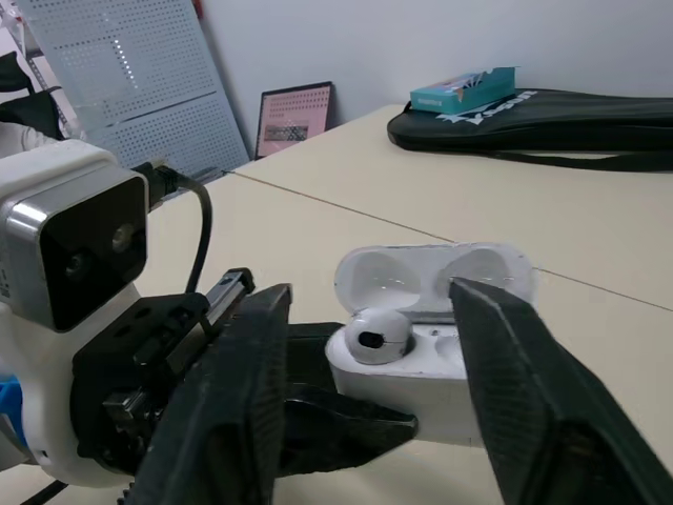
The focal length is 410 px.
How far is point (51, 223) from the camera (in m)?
0.104
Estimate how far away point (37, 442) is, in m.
0.126
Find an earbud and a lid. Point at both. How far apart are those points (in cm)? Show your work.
Earbud: pixel (376, 331), depth ≈ 10.8 cm
Lid: pixel (405, 279), depth ≈ 11.6 cm
Offset in the image plane ≈ 1.6 cm
Depth offset = 11.6 − 10.8 = 0.8 cm
Total distance = √(offset in the image plane² + depth offset²) = √(1.6² + 0.8²) = 1.8 cm
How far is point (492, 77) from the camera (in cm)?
61.2
